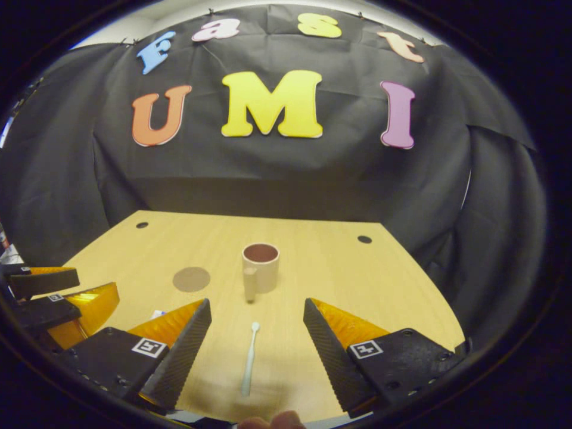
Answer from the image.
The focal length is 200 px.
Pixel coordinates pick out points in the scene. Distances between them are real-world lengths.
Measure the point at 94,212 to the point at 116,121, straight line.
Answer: The distance is about 48.6 cm.
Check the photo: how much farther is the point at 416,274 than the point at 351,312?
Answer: It's 10.7 cm farther away.
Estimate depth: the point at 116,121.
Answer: The point at 116,121 sits about 52.3 cm away.
